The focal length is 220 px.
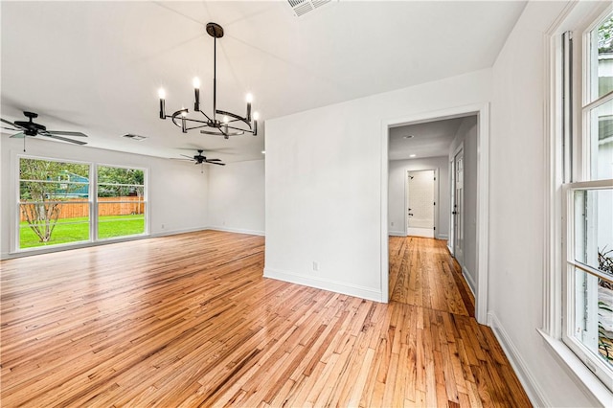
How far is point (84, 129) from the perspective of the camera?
4289mm

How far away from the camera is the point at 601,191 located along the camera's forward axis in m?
1.02

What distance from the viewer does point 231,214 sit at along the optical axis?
27.4 ft

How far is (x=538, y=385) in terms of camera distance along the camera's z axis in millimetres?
1301

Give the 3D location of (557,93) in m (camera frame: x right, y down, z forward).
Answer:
(1.36, -0.60, 1.17)

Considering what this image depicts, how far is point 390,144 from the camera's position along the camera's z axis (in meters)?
5.21

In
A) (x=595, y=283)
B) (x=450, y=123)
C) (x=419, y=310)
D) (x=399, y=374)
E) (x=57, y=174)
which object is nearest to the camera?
(x=595, y=283)

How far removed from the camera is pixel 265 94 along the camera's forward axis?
2756mm

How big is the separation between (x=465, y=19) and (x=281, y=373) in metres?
2.95

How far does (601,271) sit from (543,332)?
496 millimetres

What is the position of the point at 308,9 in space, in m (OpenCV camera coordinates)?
(0.02, -1.35, 1.50)

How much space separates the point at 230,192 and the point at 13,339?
21.6ft

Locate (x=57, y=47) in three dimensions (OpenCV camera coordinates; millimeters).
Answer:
(-2191, -1381, 1909)

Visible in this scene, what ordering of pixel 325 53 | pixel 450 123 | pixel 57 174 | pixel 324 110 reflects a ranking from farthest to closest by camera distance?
pixel 57 174 → pixel 450 123 → pixel 324 110 → pixel 325 53

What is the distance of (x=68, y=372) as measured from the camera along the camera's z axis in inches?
63.8

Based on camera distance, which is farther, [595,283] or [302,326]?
[302,326]

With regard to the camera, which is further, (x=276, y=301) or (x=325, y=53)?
(x=276, y=301)

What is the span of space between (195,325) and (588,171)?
313 centimetres

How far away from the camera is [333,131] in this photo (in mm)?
3029

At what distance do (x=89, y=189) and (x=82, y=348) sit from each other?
19.1ft

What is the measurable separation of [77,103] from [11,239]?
162 inches

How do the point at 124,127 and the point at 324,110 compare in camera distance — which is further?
the point at 124,127

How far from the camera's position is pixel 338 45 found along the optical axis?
188cm
